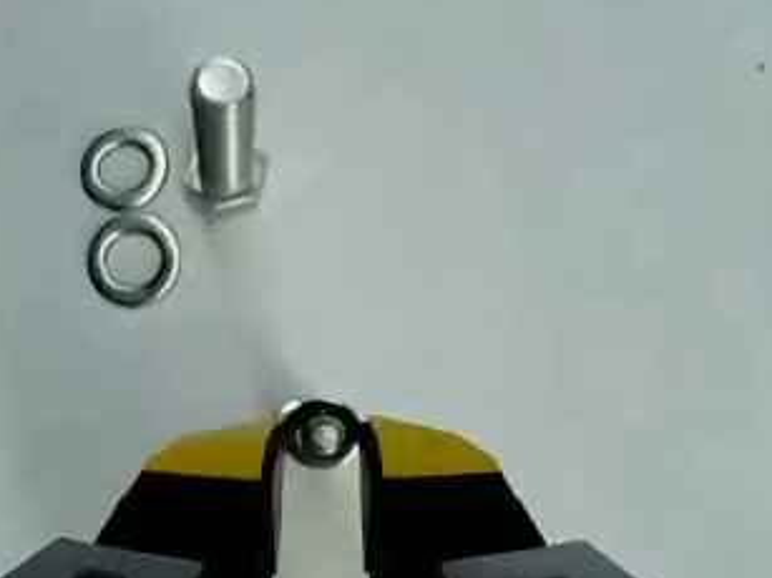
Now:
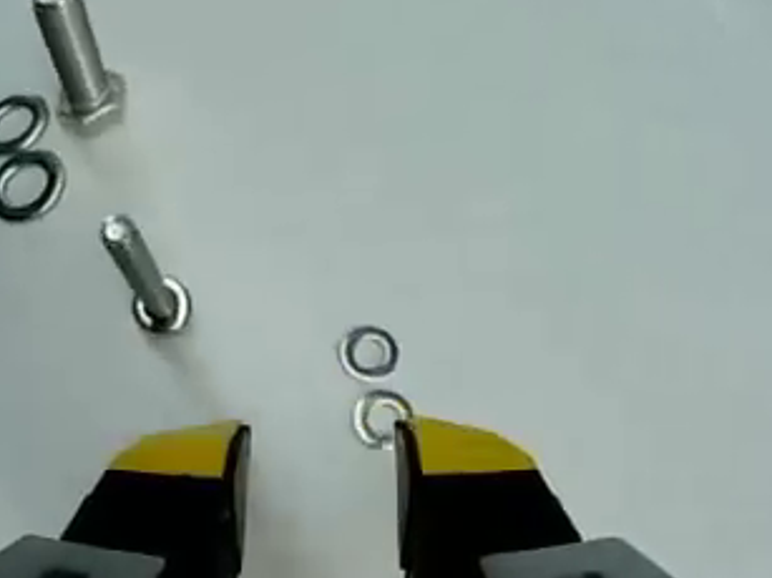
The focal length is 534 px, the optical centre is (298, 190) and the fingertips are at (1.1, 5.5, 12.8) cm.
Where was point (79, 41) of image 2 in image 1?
[237, 139]
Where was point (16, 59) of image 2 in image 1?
[133, 69]
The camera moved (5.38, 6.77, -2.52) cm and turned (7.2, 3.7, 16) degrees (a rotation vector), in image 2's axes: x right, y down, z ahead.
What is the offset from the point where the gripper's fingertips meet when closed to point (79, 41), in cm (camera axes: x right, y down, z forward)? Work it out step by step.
Same point in image 1: (237, 139)
Lens distortion: too large to triangulate
Depth by eye: about 18.5 cm
Right of the camera: about -8.3 cm
Down from the camera: about -5.7 cm
From the fingertips = (right, down, depth) - fingertips = (-8.3, -5.7, 18.5) - (1.1, 5.5, 12.8) = (-9.4, -11.2, 5.7) cm
If I closed now, would that point be between the fingertips? no
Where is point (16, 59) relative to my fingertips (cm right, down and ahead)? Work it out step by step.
Same point in image 1: (133, 69)
Lens distortion: too large to triangulate
Depth by eye: about 24.5 cm
Right of the camera: about -14.8 cm
Down from the camera: about -6.9 cm
From the fingertips = (right, down, depth) - fingertips = (-14.8, -6.9, 24.5) - (1.1, 5.5, 12.8) = (-15.9, -12.4, 11.7) cm
If I closed now, would that point be between the fingertips? no
